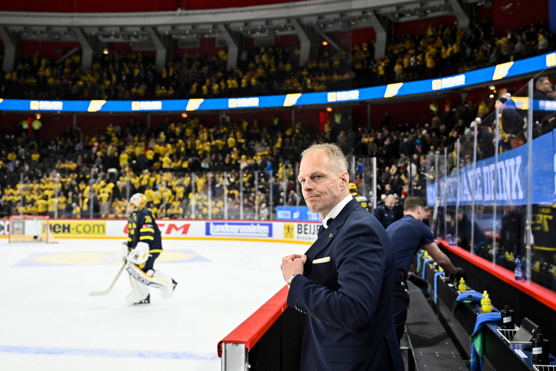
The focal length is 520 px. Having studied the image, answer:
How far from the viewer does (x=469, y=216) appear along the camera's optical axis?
6.65 meters

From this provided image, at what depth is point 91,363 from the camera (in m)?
4.87

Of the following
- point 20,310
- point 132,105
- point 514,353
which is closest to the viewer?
point 514,353

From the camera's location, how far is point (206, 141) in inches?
1073

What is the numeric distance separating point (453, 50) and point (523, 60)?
4.62 meters

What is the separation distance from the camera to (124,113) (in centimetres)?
3103

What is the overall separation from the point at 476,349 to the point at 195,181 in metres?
15.1

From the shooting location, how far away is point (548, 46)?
648 inches

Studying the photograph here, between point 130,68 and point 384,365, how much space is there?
30943 millimetres

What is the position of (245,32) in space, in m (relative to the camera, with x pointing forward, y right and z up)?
(30.16, -1.89, 8.82)

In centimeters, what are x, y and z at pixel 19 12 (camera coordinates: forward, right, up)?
(2828, -1395, 930)

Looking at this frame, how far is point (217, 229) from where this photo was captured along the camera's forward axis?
18781 millimetres

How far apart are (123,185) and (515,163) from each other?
1670 cm

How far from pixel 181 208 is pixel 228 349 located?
16.9 metres

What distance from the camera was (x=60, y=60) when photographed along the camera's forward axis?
31.2m

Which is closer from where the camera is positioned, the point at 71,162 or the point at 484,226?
the point at 484,226

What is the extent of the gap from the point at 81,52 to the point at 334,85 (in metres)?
16.2

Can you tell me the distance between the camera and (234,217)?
1853cm

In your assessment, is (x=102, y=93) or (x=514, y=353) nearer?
(x=514, y=353)

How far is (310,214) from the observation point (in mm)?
17359

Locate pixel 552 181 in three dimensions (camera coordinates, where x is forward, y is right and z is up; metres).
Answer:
(3.29, 1.73, 0.02)

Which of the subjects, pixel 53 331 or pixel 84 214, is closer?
pixel 53 331

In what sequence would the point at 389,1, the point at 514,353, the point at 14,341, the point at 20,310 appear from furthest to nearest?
the point at 389,1, the point at 20,310, the point at 14,341, the point at 514,353
